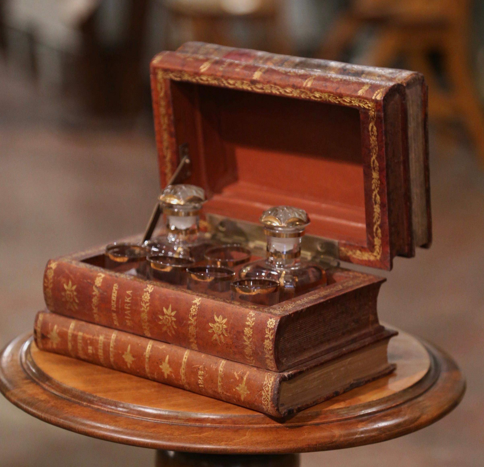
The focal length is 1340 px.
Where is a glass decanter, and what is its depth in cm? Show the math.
Pixel: (285, 254)
Edges: (277, 206), (293, 296)
Apparent span = sqrt((293 - 277)^2 + (296 - 206)^2) = 91 px
Actual span: about 7.9 cm
Depth = focal length * actual span / apparent span = 1340 * 7.9 / 91 = 116.3 cm
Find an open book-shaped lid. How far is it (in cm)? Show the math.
Pixel: (300, 143)
Edges: (151, 81), (428, 195)
Apparent span = sqrt((428 - 151)^2 + (195 - 81)^2) = 300 px
Actual span: about 28.0 cm
Depth = focal length * actual span / apparent span = 1340 * 28.0 / 300 = 125.1 cm
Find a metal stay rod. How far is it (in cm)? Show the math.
Pixel: (170, 182)
Edges: (143, 242), (187, 146)
Apparent span = sqrt((187 - 143)^2 + (242 - 146)^2) = 106 px
Actual span: about 10.0 cm
Depth = focal length * actual span / apparent span = 1340 * 10.0 / 106 = 126.4 cm
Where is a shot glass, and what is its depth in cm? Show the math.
Pixel: (256, 291)
Edges: (230, 289), (279, 293)
Apparent span = sqrt((279 - 230)^2 + (293 - 289)^2) = 49 px
Actual span: about 4.1 cm
Depth = focal length * actual span / apparent span = 1340 * 4.1 / 49 = 112.1 cm
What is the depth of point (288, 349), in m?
1.074
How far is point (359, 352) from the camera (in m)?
1.138
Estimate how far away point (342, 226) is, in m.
1.236
